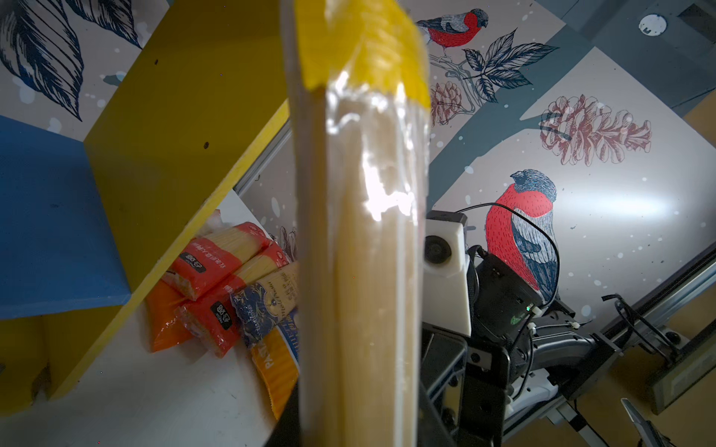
- Find the distance between point (612,405) and the camera. Give it in inches.
- 22.1 inches
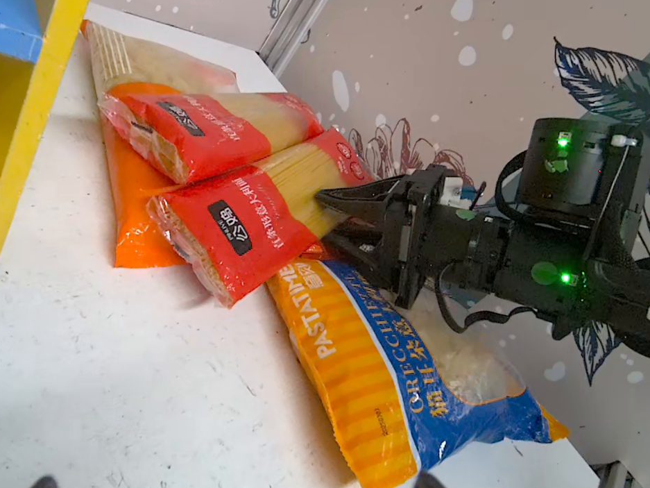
- Find the distance between point (602,368) and the camera. Give it in inches.
- 25.1 inches
